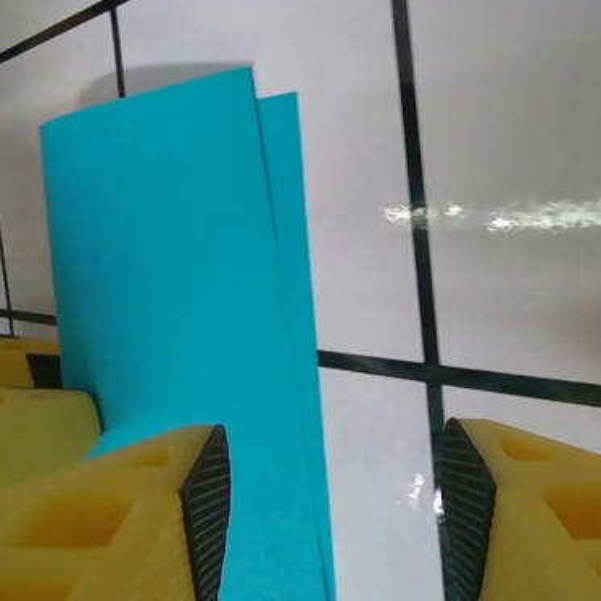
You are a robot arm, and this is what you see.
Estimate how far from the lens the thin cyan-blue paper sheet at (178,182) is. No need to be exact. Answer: around 7 inches
